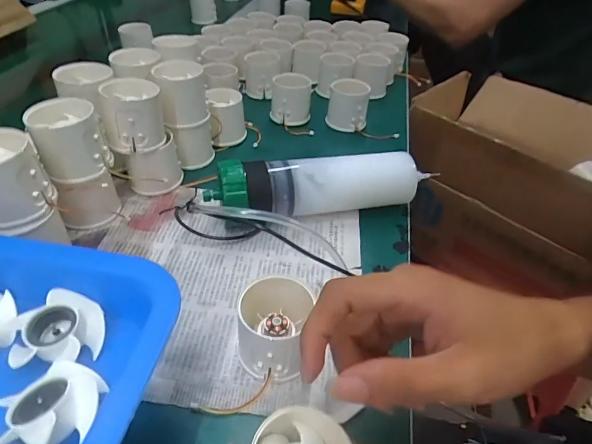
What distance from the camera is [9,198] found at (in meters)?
0.277

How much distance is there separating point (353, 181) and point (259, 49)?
1.097ft

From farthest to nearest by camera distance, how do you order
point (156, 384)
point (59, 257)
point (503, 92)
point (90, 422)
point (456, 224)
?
point (503, 92) > point (456, 224) > point (156, 384) > point (59, 257) > point (90, 422)

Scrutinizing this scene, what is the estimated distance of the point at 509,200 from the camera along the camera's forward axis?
551 mm

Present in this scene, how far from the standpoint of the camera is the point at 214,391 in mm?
261

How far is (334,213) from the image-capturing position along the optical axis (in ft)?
1.281

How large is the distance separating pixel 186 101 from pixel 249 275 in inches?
7.53

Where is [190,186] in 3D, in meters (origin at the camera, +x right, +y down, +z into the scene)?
(-0.111, -0.037, 0.417)

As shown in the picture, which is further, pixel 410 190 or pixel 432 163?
pixel 432 163

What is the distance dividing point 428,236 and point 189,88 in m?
0.482

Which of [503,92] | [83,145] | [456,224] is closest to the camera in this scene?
[83,145]

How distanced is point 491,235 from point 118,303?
0.553 metres

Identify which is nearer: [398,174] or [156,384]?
[156,384]

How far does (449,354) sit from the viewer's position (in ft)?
0.580

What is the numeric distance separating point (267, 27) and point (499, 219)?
0.485 m

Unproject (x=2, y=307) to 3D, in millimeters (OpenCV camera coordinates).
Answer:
(-155, 45, 208)

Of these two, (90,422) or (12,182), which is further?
(12,182)

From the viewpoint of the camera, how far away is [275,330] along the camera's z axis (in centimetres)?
26.3

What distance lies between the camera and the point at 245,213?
29.2cm

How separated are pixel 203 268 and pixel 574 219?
1.550 ft

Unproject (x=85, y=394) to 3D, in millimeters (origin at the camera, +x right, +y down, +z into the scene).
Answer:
(-91, 75, 171)

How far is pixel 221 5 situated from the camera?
1.075 metres

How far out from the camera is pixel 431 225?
68.0 centimetres
